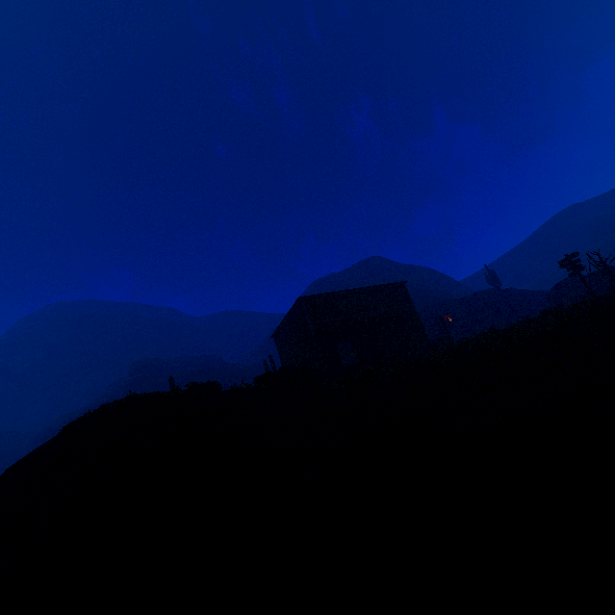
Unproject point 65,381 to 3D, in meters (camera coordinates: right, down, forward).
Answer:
(-56.38, 17.22, 78.68)

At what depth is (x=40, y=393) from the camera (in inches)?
2976

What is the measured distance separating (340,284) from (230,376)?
104 feet

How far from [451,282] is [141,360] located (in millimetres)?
62030

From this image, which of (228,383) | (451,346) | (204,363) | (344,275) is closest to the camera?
(451,346)

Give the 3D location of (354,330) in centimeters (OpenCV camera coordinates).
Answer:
(356, 173, 2503)

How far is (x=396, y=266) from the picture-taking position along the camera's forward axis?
72.4 meters

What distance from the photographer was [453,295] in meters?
58.0

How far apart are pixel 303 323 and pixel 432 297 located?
36.2 meters

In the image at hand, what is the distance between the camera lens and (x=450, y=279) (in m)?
69.3

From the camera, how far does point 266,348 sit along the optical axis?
74.5 metres

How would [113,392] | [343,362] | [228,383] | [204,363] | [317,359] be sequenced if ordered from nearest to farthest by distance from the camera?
[317,359] → [343,362] → [228,383] → [113,392] → [204,363]

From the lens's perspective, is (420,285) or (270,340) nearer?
(420,285)

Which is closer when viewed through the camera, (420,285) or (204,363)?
(420,285)

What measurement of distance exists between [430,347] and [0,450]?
68951mm

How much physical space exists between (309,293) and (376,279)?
19.1 meters

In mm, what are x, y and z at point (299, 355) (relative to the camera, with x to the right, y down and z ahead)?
(-638, 3822, 26540)

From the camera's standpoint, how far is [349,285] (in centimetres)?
6815

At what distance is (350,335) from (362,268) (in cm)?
5371

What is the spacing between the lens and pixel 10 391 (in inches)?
3028

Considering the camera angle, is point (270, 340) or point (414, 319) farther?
point (270, 340)

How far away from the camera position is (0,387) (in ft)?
256

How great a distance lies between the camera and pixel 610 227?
64.6 m
